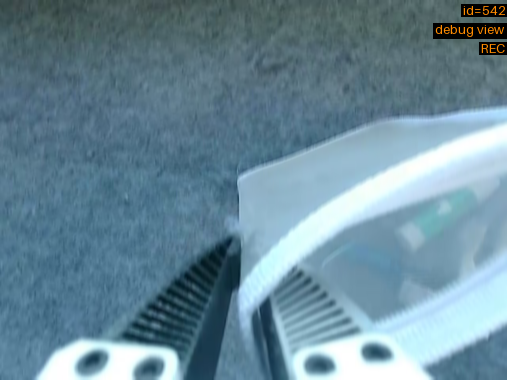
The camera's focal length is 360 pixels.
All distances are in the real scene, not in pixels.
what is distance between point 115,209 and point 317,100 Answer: The segment joining point 115,209 and point 317,100 has a length of 20.4 cm.
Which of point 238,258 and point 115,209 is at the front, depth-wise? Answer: Between point 238,258 and point 115,209, the one more in the foreground is point 238,258.
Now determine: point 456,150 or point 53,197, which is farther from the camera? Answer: Between point 53,197 and point 456,150, the one that lies farther from the camera is point 53,197.
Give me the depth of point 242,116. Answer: Seen from the camera, point 242,116 lies at a depth of 32.5 cm.
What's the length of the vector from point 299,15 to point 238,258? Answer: Taking depth into account, point 299,15 and point 238,258 are 29.5 cm apart.
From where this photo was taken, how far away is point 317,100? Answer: Point 317,100 is at a depth of 31.8 cm.
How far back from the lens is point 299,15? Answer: The distance between the camera and point 299,15 comes out to 34.6 cm.
